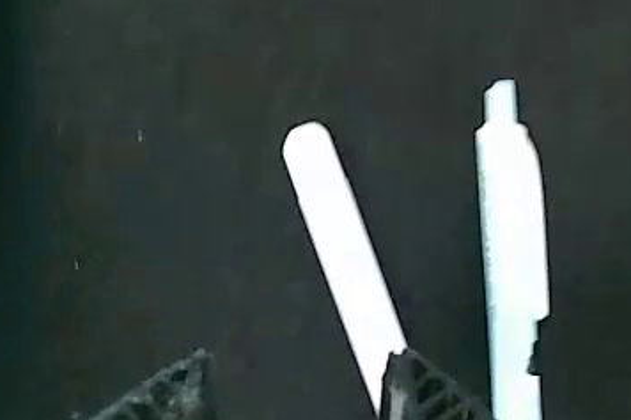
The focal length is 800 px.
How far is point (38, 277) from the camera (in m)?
0.201
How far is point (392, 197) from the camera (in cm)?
20.6
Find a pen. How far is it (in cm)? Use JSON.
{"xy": [514, 231], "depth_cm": 20.5}
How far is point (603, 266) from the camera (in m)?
0.210
